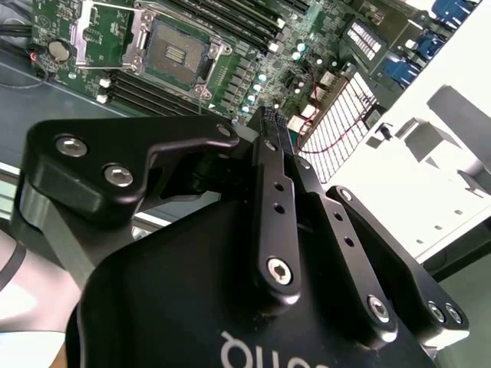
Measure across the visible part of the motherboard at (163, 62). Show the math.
Actual size ≈ 31.9 cm
Endpoints: (40, 62), (335, 62)
Apparent size = 335 − 40 = 295 px
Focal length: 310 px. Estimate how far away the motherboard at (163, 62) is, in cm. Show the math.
Depth = focal length × actual size / apparent size = 310 × 31.9 / 295 = 33.5 cm
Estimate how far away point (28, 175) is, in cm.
7.3
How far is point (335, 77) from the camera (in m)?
0.31
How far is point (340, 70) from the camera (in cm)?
30.2
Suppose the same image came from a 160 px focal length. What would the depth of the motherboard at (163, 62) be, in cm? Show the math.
Depth = focal length × actual size / apparent size = 160 × 31.9 / 295 = 17.3 cm
